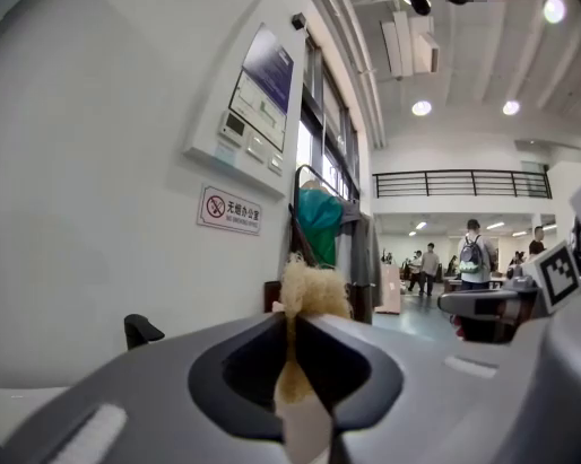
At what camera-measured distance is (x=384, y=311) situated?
2.81m

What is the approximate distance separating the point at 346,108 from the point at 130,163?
14.429ft

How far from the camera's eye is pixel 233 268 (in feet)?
1.72

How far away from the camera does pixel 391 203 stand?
169.74 inches

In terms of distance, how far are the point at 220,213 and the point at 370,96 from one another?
442.9cm

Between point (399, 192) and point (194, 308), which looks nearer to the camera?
point (194, 308)

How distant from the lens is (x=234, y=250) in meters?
0.53

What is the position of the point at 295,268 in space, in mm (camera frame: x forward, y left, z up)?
(115, -4, -25)

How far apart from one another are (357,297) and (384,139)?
550.7 centimetres

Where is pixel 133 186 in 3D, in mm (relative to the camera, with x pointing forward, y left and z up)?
(278, 332, 97)

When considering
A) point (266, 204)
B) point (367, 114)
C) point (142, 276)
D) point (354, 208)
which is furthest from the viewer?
point (367, 114)

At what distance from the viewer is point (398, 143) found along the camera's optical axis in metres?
4.27

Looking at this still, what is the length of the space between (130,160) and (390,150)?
5.75m

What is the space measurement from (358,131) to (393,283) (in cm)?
381.4

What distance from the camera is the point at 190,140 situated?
360 millimetres

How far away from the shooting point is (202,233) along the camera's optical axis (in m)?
0.43

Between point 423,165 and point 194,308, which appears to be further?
point 423,165

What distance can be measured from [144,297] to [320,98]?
8.086 ft

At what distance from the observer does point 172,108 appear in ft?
1.05

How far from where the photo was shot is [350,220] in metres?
0.79

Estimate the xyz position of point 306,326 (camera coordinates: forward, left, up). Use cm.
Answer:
(9.0, -1.0, -5.4)

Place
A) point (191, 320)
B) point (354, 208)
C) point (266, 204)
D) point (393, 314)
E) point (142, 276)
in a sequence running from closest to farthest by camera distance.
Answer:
point (142, 276)
point (191, 320)
point (266, 204)
point (354, 208)
point (393, 314)

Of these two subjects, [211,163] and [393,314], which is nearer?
[211,163]
